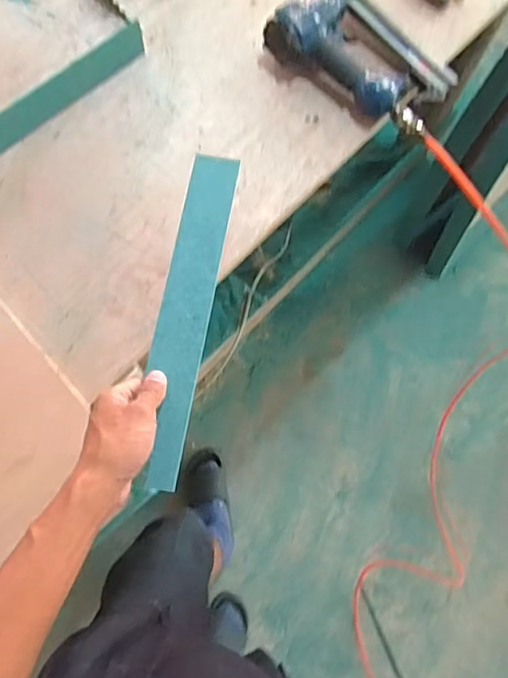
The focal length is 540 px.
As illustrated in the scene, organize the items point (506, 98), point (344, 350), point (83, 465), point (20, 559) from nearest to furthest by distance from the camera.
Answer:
point (20, 559) < point (83, 465) < point (506, 98) < point (344, 350)

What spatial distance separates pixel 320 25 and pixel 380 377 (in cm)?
94.4

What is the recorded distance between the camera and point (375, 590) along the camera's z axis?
132.9cm

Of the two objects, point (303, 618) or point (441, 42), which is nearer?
point (441, 42)

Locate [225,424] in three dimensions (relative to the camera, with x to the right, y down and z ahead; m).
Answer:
(-0.077, 0.230, 1.429)

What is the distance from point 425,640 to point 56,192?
4.247ft

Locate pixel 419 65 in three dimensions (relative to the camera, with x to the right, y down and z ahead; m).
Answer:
(0.224, -0.372, 0.765)

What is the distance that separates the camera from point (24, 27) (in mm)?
774

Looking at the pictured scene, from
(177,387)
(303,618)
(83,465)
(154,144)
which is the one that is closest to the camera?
(83,465)

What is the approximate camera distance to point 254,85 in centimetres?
77.0

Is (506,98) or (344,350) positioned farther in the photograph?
(344,350)

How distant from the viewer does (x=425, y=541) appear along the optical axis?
4.564ft

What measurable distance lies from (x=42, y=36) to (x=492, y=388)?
1.410 m

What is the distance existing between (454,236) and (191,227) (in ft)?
3.354

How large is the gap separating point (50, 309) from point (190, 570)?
0.389 meters

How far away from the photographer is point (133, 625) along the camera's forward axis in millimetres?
525

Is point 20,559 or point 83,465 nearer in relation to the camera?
point 20,559

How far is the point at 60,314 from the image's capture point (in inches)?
26.29

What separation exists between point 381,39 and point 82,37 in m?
0.420

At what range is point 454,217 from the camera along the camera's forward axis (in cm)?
141.1

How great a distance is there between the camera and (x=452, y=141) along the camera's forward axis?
48.02 inches

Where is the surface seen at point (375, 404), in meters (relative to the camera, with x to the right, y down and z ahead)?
(0.327, 0.180, 1.472)

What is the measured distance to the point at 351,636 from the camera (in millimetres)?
1306
